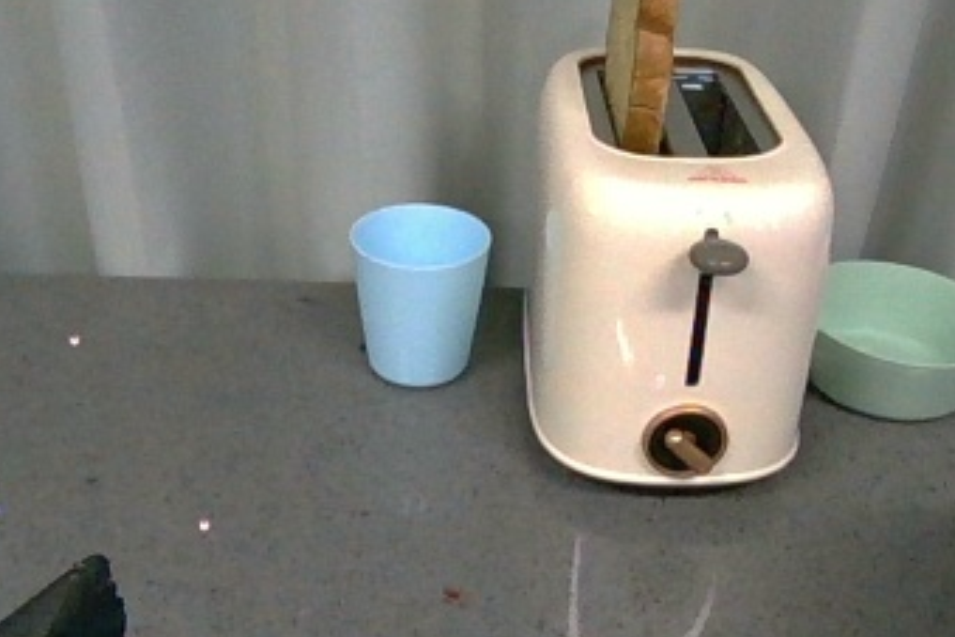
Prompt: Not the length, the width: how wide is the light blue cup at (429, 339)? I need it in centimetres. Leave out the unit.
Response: 6.7

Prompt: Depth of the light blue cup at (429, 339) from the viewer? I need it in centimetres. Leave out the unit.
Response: 62.6

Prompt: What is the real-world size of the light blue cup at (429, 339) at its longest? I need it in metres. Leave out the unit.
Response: 0.106

